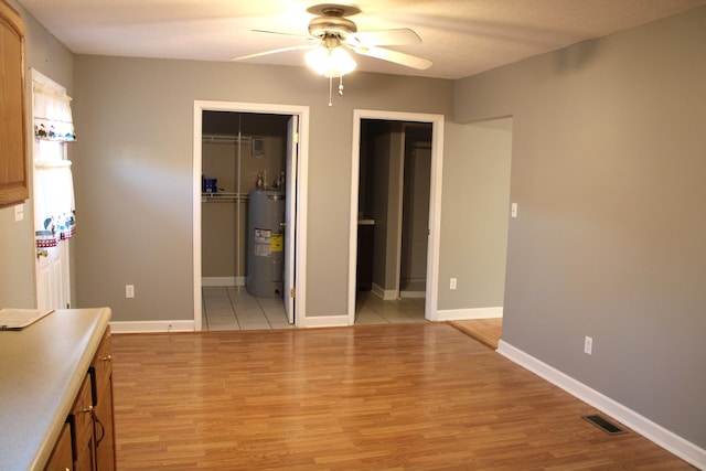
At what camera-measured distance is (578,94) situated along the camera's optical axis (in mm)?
3836

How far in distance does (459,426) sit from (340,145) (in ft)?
9.25

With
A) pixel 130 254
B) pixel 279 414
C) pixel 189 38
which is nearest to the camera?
pixel 279 414

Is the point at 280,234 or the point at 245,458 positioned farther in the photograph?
the point at 280,234

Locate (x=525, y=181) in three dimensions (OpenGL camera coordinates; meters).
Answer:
(1.35, 0.42, -4.39)

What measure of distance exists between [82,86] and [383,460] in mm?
3824

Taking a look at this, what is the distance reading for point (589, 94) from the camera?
3.74m

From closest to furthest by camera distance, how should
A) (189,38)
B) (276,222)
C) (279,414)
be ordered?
(279,414) → (189,38) → (276,222)

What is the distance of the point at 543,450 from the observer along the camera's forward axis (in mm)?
3047

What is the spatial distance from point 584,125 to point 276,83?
261 cm

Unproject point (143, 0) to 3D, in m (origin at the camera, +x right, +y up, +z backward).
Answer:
(-1.15, 1.30, -3.11)

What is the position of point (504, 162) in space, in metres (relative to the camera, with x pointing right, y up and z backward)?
(1.53, 0.74, -5.69)

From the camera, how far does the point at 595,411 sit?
11.7 ft

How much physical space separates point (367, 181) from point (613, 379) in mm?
4298

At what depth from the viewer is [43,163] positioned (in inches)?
139

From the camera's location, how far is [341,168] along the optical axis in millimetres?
5234

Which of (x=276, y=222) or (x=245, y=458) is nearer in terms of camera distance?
(x=245, y=458)

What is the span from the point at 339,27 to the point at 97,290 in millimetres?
3176

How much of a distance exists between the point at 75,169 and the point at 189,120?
1.02 meters

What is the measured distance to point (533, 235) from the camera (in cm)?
429

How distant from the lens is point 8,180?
2033 mm

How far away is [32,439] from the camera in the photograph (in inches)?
52.8
